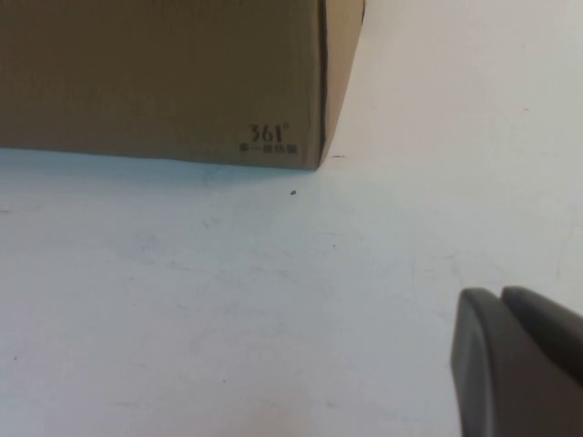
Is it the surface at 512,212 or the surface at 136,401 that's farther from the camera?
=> The surface at 512,212 is more distant.
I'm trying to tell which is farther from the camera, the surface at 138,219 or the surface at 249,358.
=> The surface at 138,219 sits farther back.
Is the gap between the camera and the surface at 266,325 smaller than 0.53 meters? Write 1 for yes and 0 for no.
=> 1
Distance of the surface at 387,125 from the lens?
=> The depth is 0.387 meters.
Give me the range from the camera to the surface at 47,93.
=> Roughly 0.351 meters from the viewpoint.
